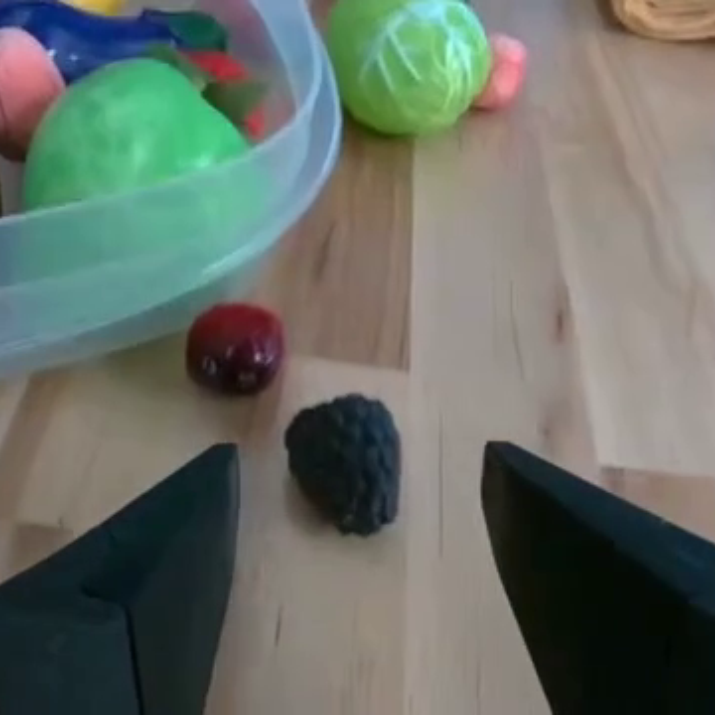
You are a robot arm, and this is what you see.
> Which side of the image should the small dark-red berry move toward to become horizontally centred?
right
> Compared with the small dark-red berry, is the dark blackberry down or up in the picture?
down
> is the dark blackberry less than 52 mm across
yes
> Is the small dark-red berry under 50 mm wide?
yes
